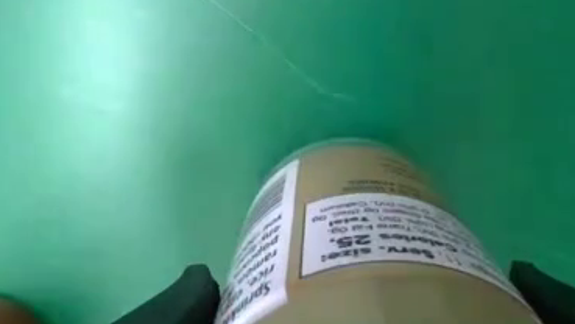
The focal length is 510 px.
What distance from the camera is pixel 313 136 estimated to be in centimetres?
16.9

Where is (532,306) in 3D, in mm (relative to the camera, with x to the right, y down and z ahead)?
(43, 25, 84)

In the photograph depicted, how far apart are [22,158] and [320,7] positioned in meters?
0.106

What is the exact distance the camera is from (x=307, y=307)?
2.65 inches

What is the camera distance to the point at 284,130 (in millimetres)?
168

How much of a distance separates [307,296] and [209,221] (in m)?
0.109

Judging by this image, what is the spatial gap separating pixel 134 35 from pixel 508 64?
119 mm

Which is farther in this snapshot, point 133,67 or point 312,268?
point 133,67

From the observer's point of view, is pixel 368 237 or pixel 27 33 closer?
pixel 368 237

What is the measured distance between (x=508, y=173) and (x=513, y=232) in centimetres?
2.4

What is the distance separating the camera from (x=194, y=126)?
0.166 m

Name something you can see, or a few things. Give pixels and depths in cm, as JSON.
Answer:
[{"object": "green counter", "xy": [44, 75], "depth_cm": 16.1}]

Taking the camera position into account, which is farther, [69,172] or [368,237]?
[69,172]

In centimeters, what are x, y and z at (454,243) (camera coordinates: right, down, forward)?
(2.8, 1.4, 8.4)

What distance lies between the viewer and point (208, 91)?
0.164 metres

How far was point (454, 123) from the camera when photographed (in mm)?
169

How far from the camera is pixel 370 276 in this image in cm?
7.0

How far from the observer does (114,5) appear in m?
0.156
